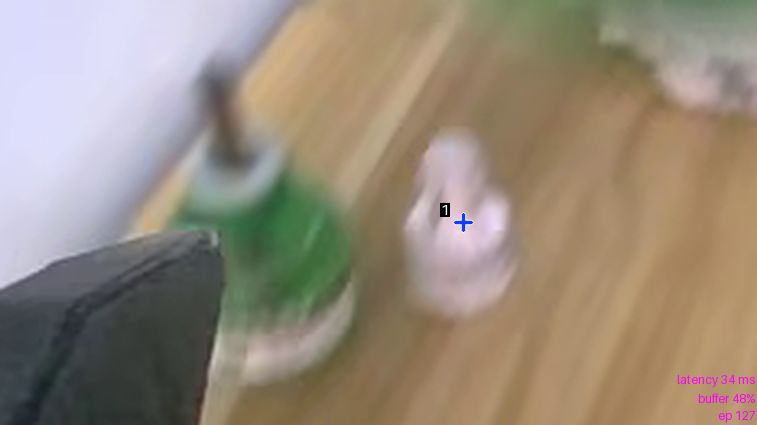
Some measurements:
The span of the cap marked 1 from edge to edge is 2.5cm.
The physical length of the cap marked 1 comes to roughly 4.4cm.
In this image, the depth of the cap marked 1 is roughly 30.2cm.
